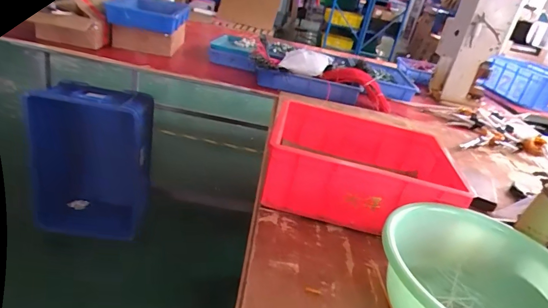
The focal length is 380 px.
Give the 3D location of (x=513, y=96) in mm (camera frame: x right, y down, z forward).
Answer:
(1329, -319, 2092)

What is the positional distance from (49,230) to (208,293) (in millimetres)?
686

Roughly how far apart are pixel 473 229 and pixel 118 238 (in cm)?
139.2

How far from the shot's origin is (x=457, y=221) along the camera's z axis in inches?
26.84

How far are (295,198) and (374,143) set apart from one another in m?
0.29

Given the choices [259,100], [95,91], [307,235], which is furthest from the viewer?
[259,100]

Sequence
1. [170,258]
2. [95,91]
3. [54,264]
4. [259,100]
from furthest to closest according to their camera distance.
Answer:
[259,100] > [170,258] > [54,264] > [95,91]

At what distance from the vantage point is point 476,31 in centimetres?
157.2

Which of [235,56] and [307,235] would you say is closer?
[307,235]

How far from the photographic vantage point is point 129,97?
1401 millimetres

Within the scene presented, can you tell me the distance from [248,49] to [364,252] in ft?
3.74

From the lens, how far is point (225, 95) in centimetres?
288.7

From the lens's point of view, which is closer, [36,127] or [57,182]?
[36,127]

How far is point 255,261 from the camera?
0.63 m

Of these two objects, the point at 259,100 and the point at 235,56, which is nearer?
the point at 235,56

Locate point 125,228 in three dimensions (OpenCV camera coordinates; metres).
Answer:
(-0.640, 0.321, 1.621)

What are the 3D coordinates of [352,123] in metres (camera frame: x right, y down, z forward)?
(0.188, -0.074, 0.903)

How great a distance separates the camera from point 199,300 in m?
1.63

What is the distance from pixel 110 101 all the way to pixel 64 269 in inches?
27.82

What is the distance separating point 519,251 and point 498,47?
1.27 m

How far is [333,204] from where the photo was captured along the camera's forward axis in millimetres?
743

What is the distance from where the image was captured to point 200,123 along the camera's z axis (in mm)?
2464

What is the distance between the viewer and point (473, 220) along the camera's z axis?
0.67 meters
